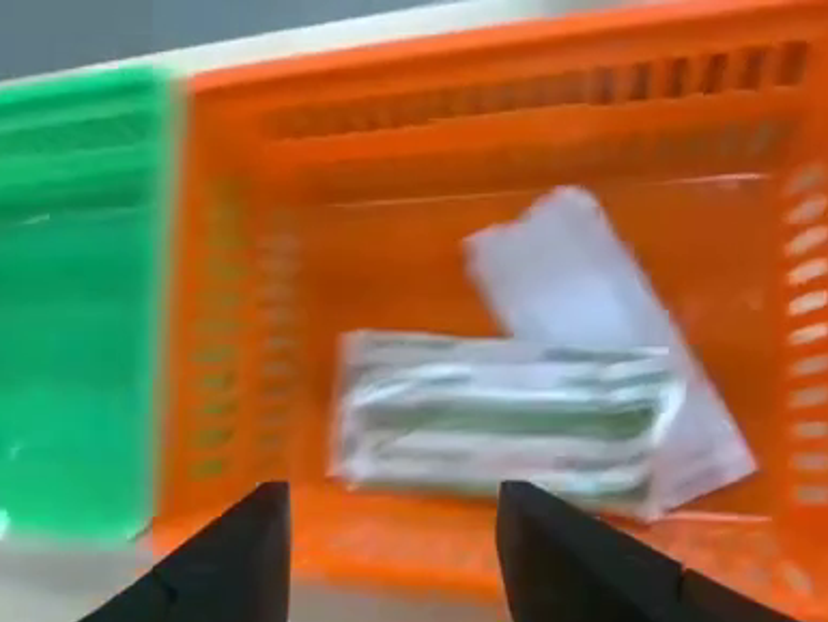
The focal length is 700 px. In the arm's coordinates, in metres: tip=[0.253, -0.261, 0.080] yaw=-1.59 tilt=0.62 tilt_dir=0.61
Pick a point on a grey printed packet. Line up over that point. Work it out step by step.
Grey printed packet: pixel (465, 412)
Going straight down, the gripper lands at: (500, 494)
Offset right in the image ≈ -0.007 m
Offset up in the image ≈ 0.021 m
Image right, in the arm's axes = (cos(yaw), sin(yaw)) = (cos(-1.59), sin(-1.59)) = (-0.019, -1.000)
Image up, in the arm's axes = (-sin(yaw), cos(yaw)) = (1.000, -0.019)
Move = offset right × image right + offset up × image up = -0.007 × (-0.019, -1.000) + 0.021 × (1.000, -0.019) = (0.021, 0.007) m
Goal = tip + move = (0.253, -0.261) + (0.021, 0.007) = (0.274, -0.254) m
Length of the move = √(0.021² + 0.007²) = 0.022 m
Lined up before moving (within 0.02 m)? 0.022 ≥ 0.02, so no
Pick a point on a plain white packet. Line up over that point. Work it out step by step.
Plain white packet: pixel (555, 272)
Going straight down, the gripper lands at: (500, 494)
Offset right in the image ≈ 0.017 m
Offset up in the image ≈ 0.056 m
Image right, in the arm's axes = (cos(yaw), sin(yaw)) = (cos(-1.59), sin(-1.59)) = (-0.019, -1.000)
Image up, in the arm's axes = (-sin(yaw), cos(yaw)) = (1.000, -0.019)
Move = offset right × image right + offset up × image up = 0.017 × (-0.019, -1.000) + 0.056 × (1.000, -0.019) = (0.056, -0.018) m
Goal = tip + move = (0.253, -0.261) + (0.056, -0.018) = (0.309, -0.279) m
Length of the move = √(0.056² + (-0.018)²) = 0.059 m
Lined up before moving (within 0.02 m)? 0.059 ≥ 0.02, so no
